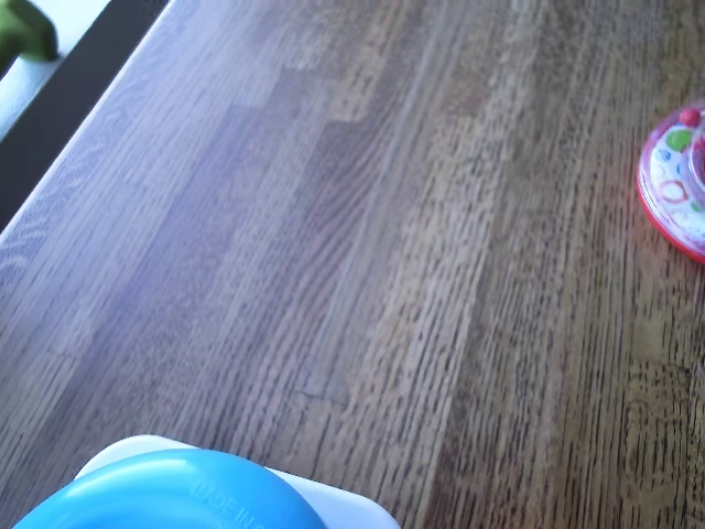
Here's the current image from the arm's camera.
Judging by eye, pixel [600, 126] is 28.3 centimetres from the camera.
The depth of pixel [440, 364] is 23.7 centimetres.
For pixel [149, 345] versus pixel [544, 472], the deeper object is pixel [149, 345].
Pixel [689, 348] appears at a camera distance of 21.9 centimetres.
Pixel [600, 126] lies at a distance from pixel [394, 238] of about 11.5 centimetres.
